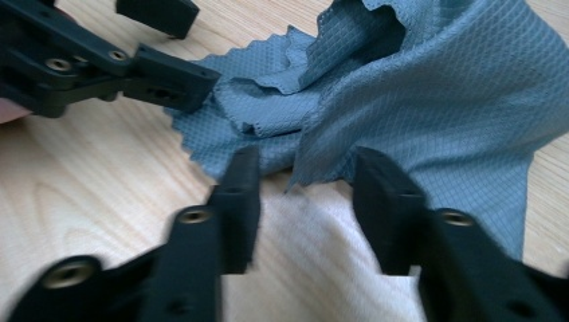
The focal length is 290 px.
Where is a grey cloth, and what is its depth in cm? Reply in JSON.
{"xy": [426, 81], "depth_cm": 9.1}
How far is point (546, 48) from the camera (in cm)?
8.5
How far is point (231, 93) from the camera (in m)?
0.153
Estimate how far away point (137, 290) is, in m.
0.058
